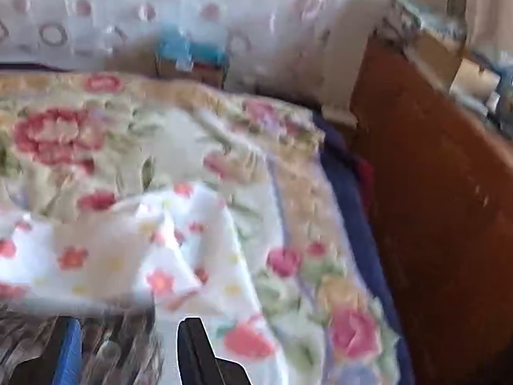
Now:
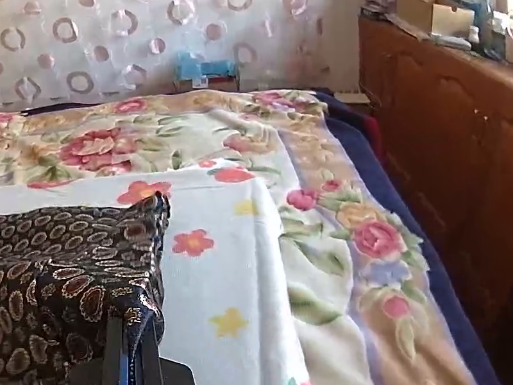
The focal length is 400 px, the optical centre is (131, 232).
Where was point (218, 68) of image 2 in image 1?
[207, 53]
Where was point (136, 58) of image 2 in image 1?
[119, 20]
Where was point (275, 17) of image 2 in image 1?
[282, 13]
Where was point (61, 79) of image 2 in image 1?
[34, 27]
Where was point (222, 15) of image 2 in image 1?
out of view
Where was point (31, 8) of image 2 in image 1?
out of view
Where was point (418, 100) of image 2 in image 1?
[413, 140]
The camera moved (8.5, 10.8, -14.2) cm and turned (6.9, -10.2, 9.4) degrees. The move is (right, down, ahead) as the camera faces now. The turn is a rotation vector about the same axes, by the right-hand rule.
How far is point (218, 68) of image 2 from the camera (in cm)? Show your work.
Match in image 1: (207, 53)
Lens distortion: too large to triangulate
Depth ≈ 170.8 cm
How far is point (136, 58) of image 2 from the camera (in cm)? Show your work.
Match in image 1: (119, 20)
Lens distortion: too large to triangulate
Depth ≈ 184.3 cm
